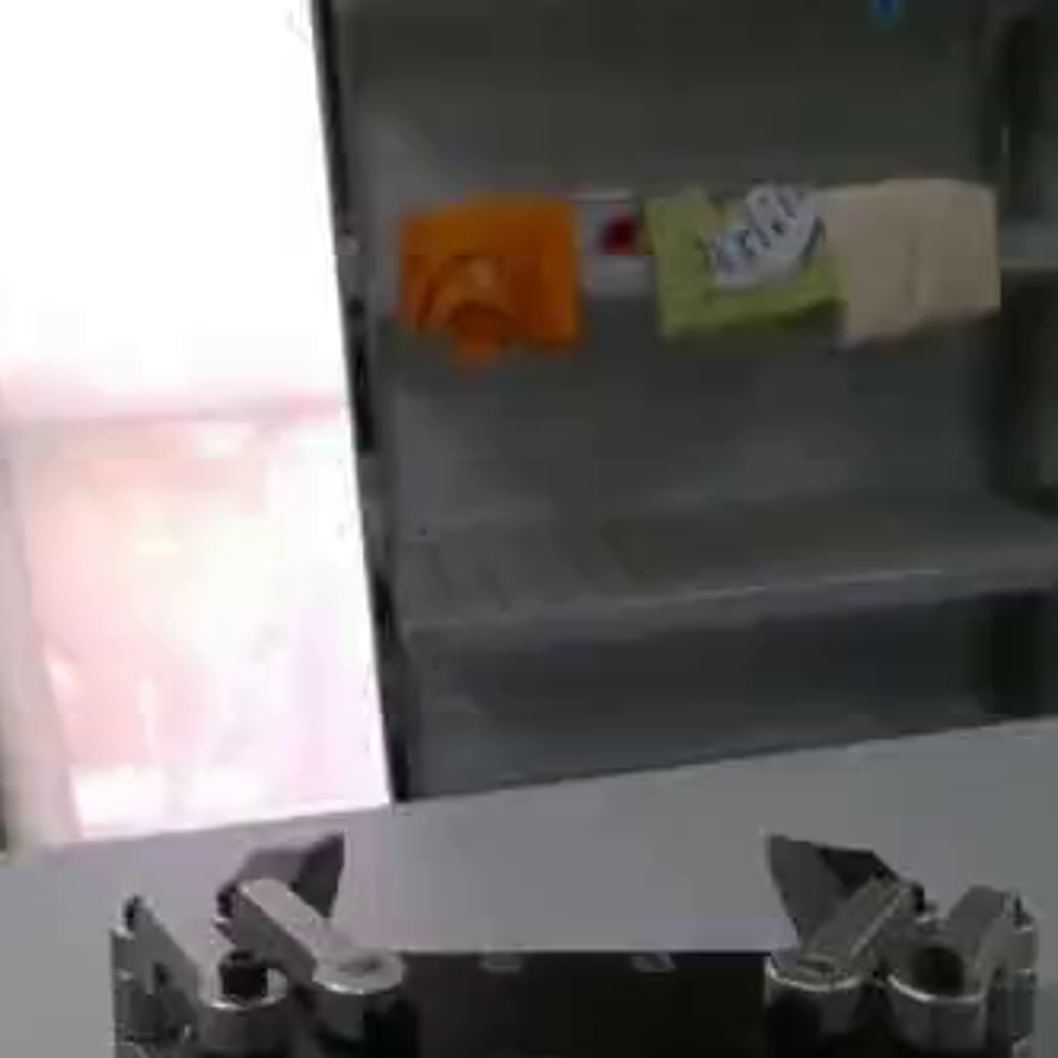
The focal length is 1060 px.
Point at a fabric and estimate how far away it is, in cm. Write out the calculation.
Position in the image: (485, 275)
Edges: (403, 280), (578, 280)
Size in the image = 578 - 403 = 175 px
Real size ~ 17.7 cm
Distance = focal length * real size / size in the image = 1060 * 17.7 / 175 = 107.2 cm
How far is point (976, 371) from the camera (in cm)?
154.4
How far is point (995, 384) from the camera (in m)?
1.536
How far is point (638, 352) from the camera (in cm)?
147.8
